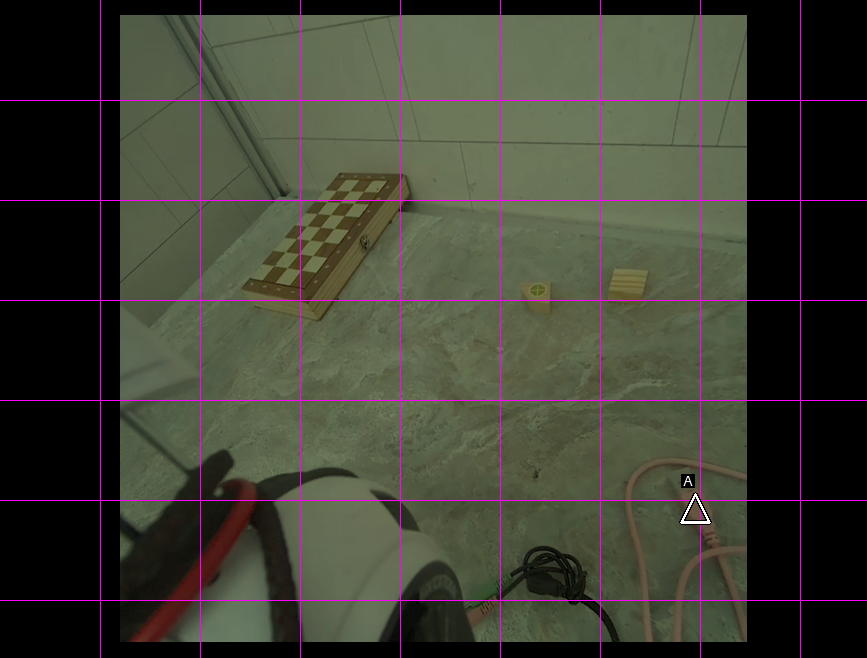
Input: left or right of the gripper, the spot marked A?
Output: Right
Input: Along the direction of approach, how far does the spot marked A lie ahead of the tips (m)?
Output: 0.15 m
